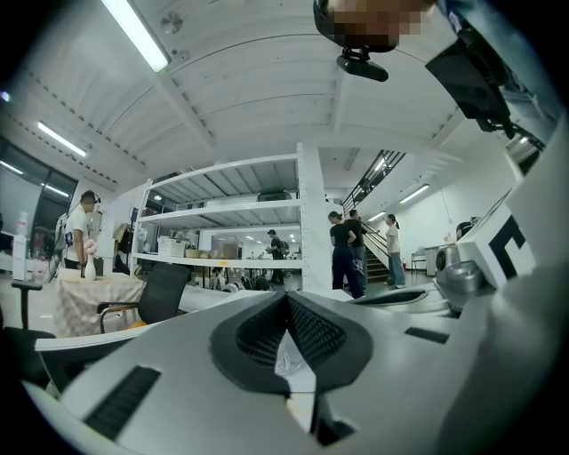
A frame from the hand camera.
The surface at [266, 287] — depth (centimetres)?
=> approx. 237.1 centimetres
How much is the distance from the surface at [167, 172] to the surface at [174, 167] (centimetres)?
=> approx. 28.8 centimetres
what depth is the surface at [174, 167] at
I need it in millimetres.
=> approx. 2010 millimetres
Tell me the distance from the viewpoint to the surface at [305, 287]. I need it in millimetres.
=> approx. 776 millimetres
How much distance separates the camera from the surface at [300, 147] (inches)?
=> approx. 40.0 inches
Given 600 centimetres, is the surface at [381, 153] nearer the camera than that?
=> yes
